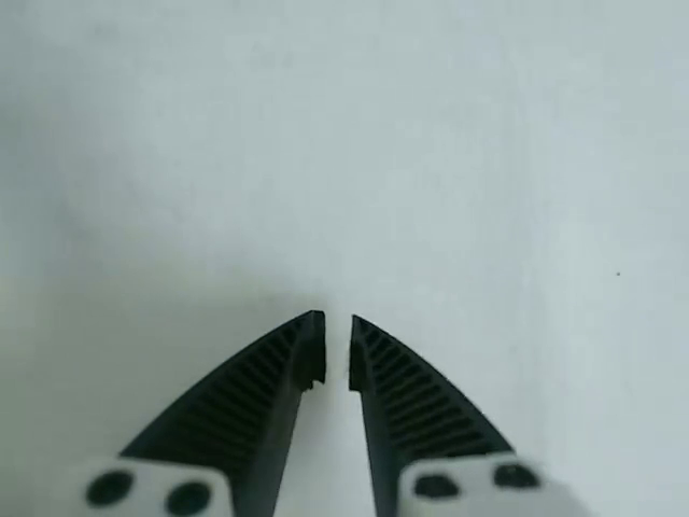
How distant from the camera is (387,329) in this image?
0.15 m

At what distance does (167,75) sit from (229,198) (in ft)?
0.14

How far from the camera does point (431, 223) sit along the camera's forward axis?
15.0 centimetres

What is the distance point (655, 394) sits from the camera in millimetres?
150

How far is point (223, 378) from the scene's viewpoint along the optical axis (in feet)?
0.34

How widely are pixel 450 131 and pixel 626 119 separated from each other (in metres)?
0.06

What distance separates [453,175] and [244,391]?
3.64 inches

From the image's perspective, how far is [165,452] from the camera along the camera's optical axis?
0.269ft

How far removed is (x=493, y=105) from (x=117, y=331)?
134mm

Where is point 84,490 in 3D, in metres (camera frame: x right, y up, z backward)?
(-0.040, -0.034, -0.072)

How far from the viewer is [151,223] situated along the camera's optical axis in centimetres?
14.4

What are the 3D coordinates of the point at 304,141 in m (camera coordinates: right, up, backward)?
(-0.015, 0.036, -0.149)

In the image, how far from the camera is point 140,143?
14.6cm

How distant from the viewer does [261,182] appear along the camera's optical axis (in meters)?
0.15

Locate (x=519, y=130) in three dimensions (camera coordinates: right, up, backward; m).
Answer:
(0.053, 0.041, -0.156)

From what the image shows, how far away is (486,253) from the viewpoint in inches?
5.94

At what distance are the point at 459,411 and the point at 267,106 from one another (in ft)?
0.34

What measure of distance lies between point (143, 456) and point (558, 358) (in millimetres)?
119
